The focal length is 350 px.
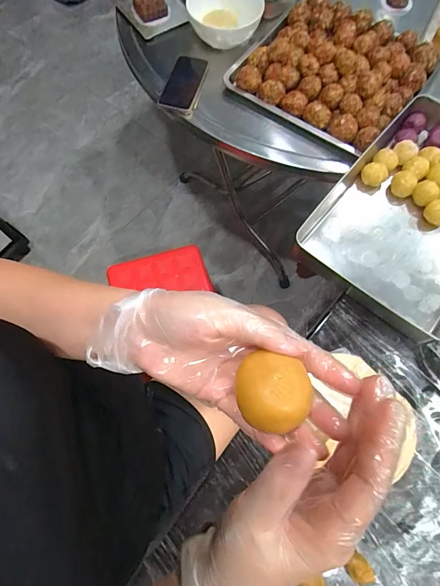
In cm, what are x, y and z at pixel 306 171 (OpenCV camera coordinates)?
(18.6, -26.1, 75.3)

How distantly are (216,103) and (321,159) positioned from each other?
0.294m

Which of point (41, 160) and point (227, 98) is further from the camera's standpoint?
point (41, 160)

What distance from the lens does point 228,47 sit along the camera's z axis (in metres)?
0.852

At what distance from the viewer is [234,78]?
79.1cm

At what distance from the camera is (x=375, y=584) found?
460 millimetres

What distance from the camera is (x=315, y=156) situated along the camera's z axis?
744 millimetres

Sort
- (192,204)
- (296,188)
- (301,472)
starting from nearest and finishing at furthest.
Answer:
(301,472)
(296,188)
(192,204)

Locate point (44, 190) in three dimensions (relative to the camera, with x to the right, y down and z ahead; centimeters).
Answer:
(-85.4, -49.7, 167.0)

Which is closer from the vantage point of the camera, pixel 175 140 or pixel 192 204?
pixel 192 204

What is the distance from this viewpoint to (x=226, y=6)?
2.834 ft

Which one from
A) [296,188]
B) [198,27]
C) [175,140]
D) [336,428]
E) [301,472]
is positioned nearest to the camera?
[301,472]

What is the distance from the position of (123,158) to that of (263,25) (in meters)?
1.026

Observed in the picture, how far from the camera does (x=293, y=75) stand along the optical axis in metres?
0.746

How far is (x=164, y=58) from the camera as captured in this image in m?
0.884

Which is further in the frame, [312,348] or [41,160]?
[41,160]

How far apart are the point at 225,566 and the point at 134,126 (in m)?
1.918

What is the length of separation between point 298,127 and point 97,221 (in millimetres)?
1141

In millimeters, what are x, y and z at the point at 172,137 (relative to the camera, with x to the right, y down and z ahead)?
(-244, -786, 1755)

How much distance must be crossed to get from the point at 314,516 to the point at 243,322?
115 millimetres

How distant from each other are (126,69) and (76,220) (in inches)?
35.82

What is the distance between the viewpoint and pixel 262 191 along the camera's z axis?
1600 millimetres

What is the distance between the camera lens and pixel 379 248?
2.146 feet
